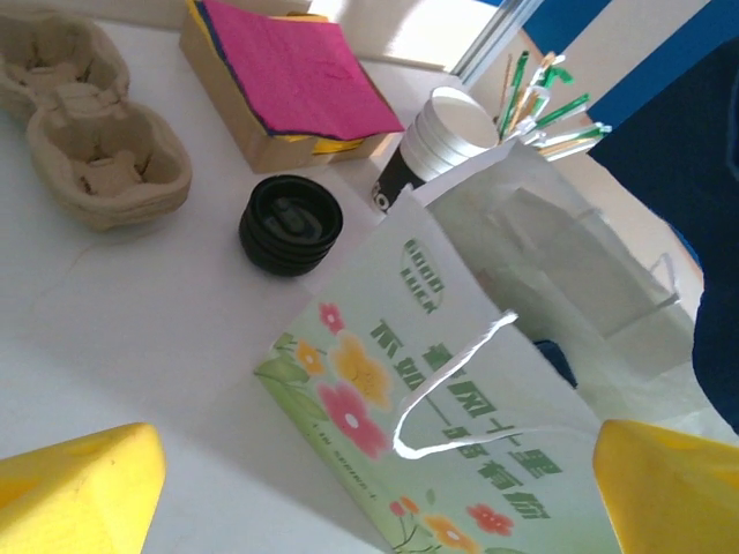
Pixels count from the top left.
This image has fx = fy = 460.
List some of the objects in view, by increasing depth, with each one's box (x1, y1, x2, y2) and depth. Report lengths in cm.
- white floral paper bag: [256, 197, 620, 554]; 23.3 cm
- cardboard cup holder: [0, 9, 192, 231]; 39.2 cm
- black cup lid: [239, 219, 322, 277]; 42.2 cm
- black cup lid: [247, 175, 343, 250]; 44.3 cm
- paper cup: [421, 87, 499, 158]; 46.9 cm
- paper cup: [413, 111, 469, 166]; 47.0 cm
- cardboard box: [180, 13, 395, 173]; 48.1 cm
- paper cup: [373, 125, 453, 211]; 49.7 cm
- green straw: [499, 51, 529, 140]; 57.9 cm
- green straw: [532, 66, 574, 114]; 58.4 cm
- green straw: [542, 122, 612, 148]; 58.9 cm
- green straw: [536, 93, 590, 129]; 61.7 cm

